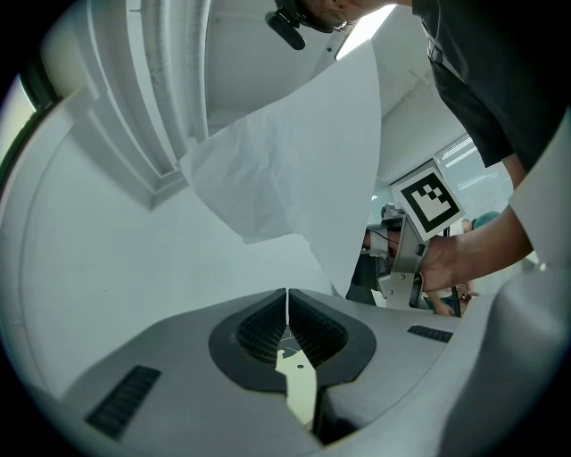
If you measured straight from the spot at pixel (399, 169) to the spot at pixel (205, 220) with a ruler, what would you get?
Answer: about 313.0 centimetres
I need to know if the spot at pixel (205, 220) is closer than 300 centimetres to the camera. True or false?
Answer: true
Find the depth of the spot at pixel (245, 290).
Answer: about 100.0 centimetres
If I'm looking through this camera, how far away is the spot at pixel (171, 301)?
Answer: about 77.5 centimetres
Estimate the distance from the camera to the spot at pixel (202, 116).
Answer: about 64.7 centimetres
